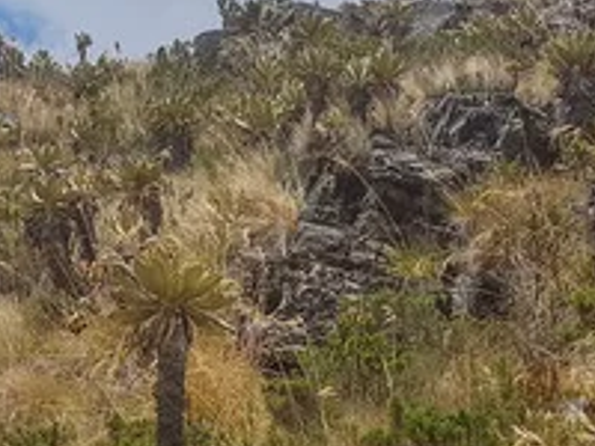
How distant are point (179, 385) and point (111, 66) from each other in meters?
21.1

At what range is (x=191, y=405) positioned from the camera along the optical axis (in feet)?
26.9

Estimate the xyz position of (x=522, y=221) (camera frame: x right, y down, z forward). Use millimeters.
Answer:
(1849, -5, 9790)

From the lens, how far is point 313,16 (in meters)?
26.7

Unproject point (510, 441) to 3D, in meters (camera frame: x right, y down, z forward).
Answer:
(1.13, 1.17, 6.21)

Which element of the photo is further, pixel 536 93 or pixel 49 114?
pixel 49 114

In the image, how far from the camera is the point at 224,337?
914 cm

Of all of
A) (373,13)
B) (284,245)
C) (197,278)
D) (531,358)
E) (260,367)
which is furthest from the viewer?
(373,13)

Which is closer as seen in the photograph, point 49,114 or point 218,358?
point 218,358

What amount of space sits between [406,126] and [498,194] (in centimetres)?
263

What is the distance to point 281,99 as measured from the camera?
16.1 m

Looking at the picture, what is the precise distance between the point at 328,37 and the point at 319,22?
2513mm

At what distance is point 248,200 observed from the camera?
1219cm

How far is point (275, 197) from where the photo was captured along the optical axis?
12023 millimetres

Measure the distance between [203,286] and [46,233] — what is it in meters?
7.26

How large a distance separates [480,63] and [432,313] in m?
8.97

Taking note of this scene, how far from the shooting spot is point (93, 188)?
13.0m

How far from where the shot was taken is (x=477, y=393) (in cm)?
723

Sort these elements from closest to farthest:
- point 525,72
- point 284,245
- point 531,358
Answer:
point 531,358, point 284,245, point 525,72

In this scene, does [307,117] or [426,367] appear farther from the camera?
[307,117]

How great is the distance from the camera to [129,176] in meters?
12.4

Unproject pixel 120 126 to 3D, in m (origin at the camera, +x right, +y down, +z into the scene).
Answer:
(-2.98, -1.62, 19.15)

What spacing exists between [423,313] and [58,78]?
19.4 meters
